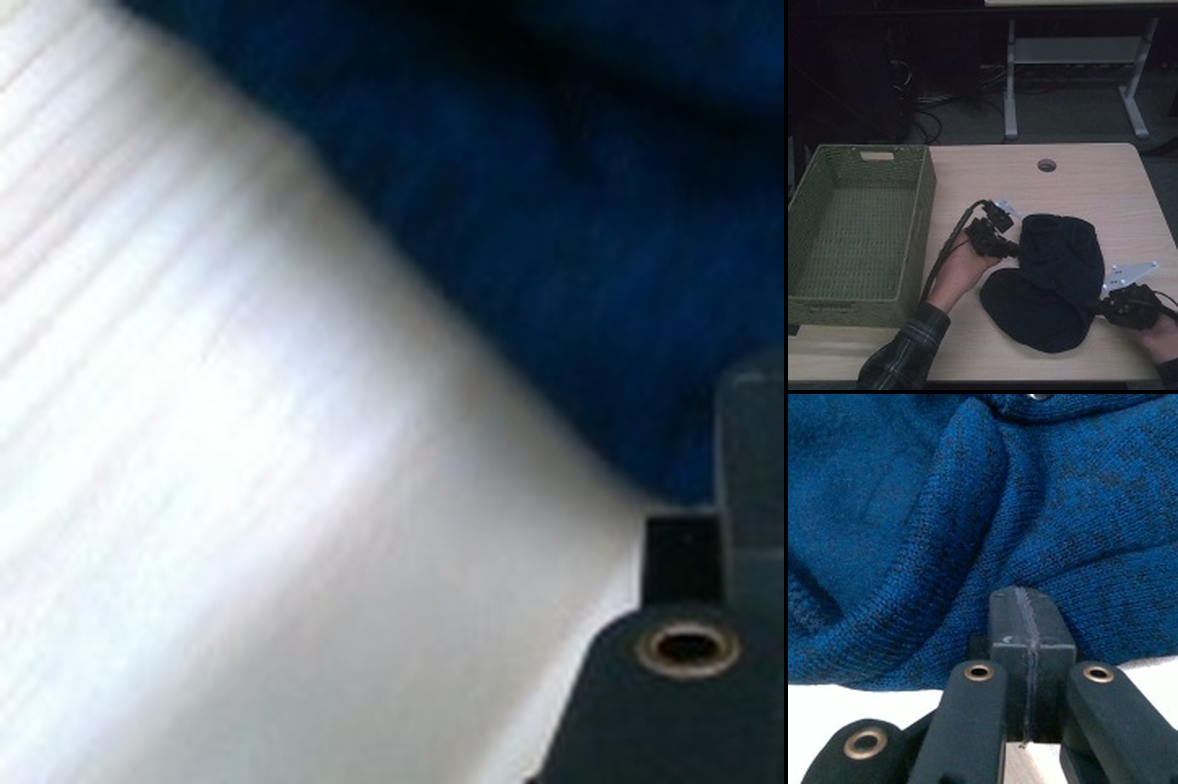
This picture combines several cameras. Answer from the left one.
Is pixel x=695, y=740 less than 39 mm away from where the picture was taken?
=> no
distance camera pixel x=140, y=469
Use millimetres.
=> Somewhere near 168 mm.
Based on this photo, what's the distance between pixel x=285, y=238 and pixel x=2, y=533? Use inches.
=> approx 2.0 in
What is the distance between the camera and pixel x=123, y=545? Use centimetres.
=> About 16.6 cm from the camera.
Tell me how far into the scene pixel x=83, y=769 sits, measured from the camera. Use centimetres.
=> Roughly 15.9 cm from the viewpoint.
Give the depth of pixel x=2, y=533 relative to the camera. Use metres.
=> Around 0.167 m.
